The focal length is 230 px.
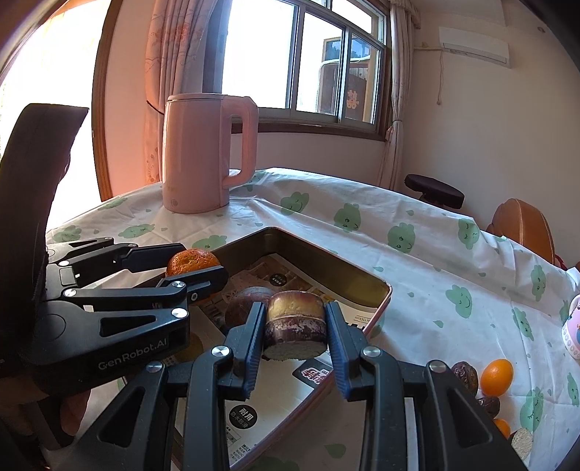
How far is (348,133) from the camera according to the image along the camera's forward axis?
164.9cm

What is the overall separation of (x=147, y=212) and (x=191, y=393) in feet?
1.358

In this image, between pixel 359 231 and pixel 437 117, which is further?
pixel 437 117

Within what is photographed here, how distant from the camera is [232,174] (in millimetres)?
413

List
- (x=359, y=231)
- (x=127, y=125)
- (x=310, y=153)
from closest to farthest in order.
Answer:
(x=359, y=231), (x=127, y=125), (x=310, y=153)

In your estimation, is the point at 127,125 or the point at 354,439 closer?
the point at 354,439

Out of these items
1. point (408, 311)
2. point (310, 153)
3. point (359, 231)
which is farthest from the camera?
point (310, 153)

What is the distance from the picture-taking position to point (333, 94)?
1.556m

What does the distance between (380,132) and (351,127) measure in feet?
1.584

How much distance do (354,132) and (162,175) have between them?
170.3 centimetres

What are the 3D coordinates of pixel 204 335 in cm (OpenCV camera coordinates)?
(-7.4, 8.4, 16.8)

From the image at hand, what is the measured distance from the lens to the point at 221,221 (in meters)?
0.354

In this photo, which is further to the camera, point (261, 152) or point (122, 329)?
point (261, 152)

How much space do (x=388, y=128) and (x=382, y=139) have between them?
0.511 ft

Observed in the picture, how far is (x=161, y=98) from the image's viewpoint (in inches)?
27.28

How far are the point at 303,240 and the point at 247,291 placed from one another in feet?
0.297

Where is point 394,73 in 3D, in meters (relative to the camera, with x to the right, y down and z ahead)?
(0.988, -1.584, 1.586)

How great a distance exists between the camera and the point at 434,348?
162 mm

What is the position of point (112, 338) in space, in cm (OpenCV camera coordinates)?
(-6.4, 3.5, 5.6)

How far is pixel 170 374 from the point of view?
6.2 centimetres

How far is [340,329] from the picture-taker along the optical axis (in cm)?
8.7

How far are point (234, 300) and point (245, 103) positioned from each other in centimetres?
31.1

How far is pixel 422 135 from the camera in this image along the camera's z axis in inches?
75.63
